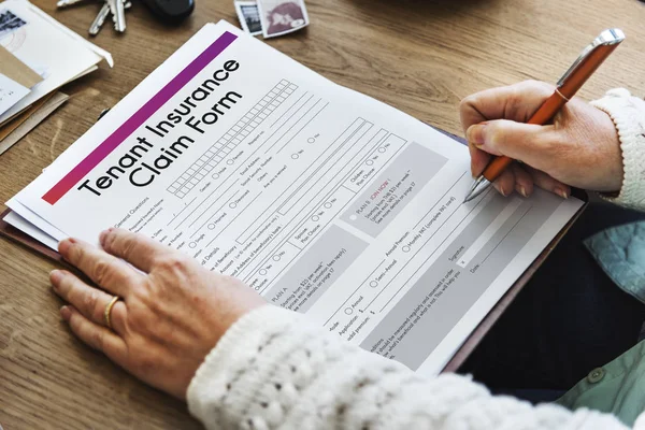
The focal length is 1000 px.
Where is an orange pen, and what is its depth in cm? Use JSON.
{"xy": [556, 99], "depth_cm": 56.6}
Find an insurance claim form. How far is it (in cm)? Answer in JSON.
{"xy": [300, 198], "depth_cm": 58.4}
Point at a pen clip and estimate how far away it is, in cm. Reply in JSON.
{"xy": [592, 46], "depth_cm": 53.4}
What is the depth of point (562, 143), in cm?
57.0
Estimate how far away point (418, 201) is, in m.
0.58
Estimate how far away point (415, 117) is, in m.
0.62
